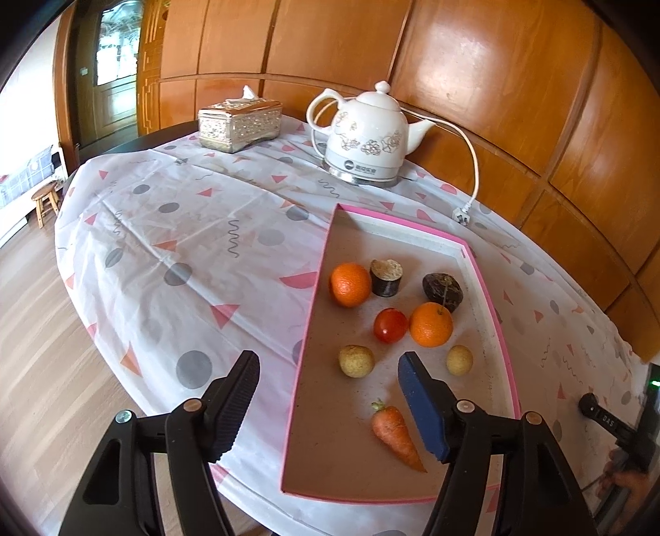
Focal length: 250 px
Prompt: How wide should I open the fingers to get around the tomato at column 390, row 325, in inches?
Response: 1.1 in

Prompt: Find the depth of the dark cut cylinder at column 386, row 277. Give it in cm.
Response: 23.2 cm

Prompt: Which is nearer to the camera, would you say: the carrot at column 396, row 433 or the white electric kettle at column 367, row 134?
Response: the carrot

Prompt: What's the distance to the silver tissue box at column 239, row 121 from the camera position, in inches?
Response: 16.0 in

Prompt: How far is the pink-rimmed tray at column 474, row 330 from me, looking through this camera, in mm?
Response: 242 mm

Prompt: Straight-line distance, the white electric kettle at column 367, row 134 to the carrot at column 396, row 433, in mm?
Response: 409 mm

